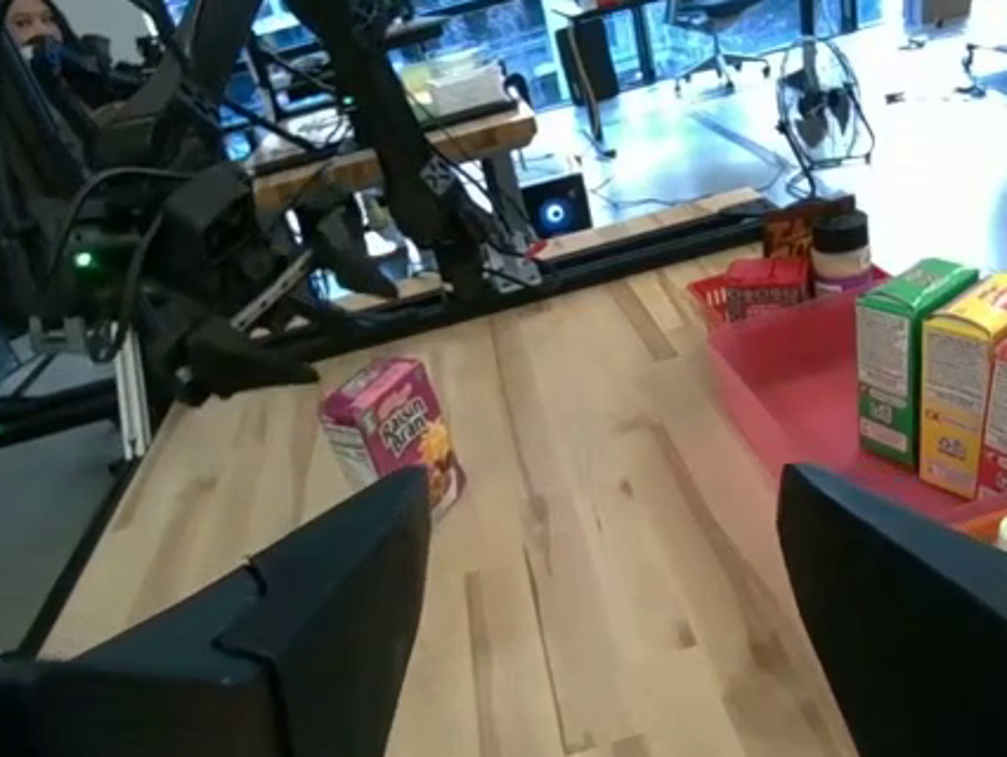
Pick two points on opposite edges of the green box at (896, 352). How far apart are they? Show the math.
True span: about 13.3 cm
Edges: (865, 446), (928, 258)
Span in pixels = sqrt((928 - 865)^2 + (446 - 258)^2) = 198 px
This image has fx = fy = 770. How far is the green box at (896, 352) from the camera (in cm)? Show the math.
Distance from the camera = focal length * true span / span in pixels = 770 * 13.3 / 198 = 51.7 cm
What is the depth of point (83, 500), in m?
2.396
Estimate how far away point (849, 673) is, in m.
0.088
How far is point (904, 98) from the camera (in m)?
4.009
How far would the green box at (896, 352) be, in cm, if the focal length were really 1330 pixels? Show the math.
Distance from the camera = focal length * true span / span in pixels = 1330 * 13.3 / 198 = 89.3 cm
